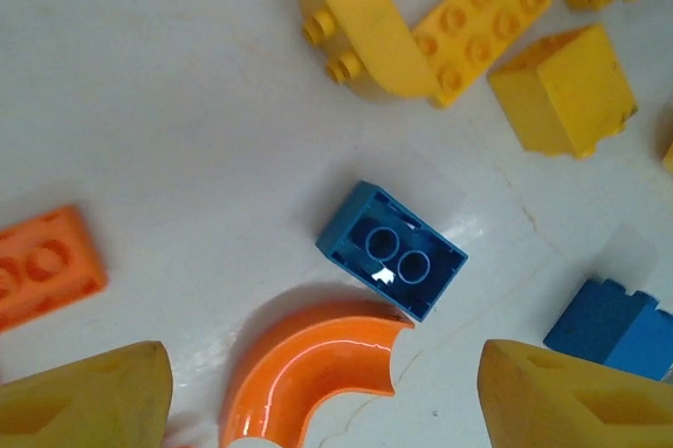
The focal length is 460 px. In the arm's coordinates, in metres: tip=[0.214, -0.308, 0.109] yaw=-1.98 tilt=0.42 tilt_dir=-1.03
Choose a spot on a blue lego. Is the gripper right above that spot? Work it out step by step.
Blue lego: pixel (375, 238)
Going straight down, the gripper lands at: (265, 257)
Gap right in the picture ≈ 0.039 m
Gap up in the picture ≈ 0.008 m
Picture right, in the arm's axes = (cos(yaw), sin(yaw)) = (cos(-1.98), sin(-1.98)) = (-0.398, -0.917)
Picture up, in the arm's axes = (-sin(yaw), cos(yaw)) = (0.917, -0.398)
Move = gap right * picture right + gap up * picture up = 0.039 * (-0.398, -0.917) + 0.008 * (0.917, -0.398) = (-0.008, -0.039) m
New position = tip + move = (0.214, -0.308) + (-0.008, -0.039) = (0.206, -0.347) m
Length of the move = sqrt((-0.008)^2 + (-0.039)^2) = 0.040 m
Lined up (within 0.02 m)? 0.040 >= 0.02, so no
